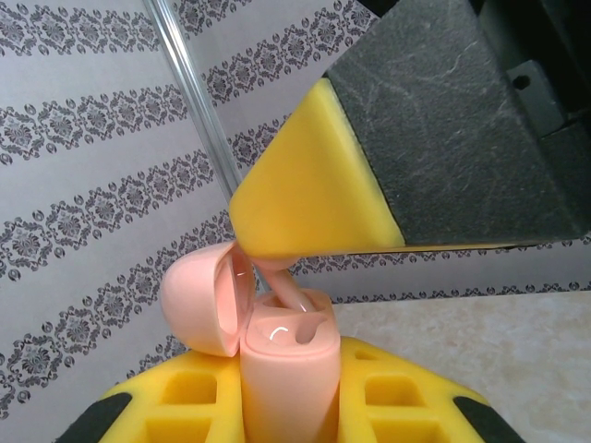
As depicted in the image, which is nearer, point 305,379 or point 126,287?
point 305,379

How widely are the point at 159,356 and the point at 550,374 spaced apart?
1.786 feet

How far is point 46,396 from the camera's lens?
45.1 centimetres

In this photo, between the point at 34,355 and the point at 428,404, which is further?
the point at 34,355

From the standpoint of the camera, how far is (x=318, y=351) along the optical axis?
0.214 ft

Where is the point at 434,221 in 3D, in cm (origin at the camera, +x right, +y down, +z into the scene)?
(2.6, 0.0, 6.6)

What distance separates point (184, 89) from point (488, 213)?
2.456 ft

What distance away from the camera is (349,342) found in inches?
3.22

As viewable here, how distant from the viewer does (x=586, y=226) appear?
65 millimetres

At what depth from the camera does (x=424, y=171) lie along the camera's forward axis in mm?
66

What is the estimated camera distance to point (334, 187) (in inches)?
2.72

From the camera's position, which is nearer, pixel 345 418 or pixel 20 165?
pixel 345 418

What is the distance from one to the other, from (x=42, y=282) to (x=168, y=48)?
1.583 ft

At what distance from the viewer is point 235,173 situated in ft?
2.539

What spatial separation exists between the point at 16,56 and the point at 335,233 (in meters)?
0.607

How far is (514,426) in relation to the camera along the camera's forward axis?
36.9cm

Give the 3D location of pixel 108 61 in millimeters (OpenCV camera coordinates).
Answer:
(-302, -273, 601)
